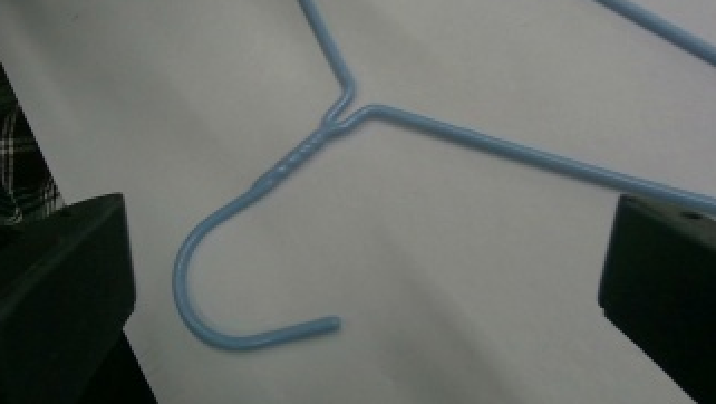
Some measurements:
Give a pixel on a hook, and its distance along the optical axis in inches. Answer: <184, 275>, 6 inches
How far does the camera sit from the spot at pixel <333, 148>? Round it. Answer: About 7 inches
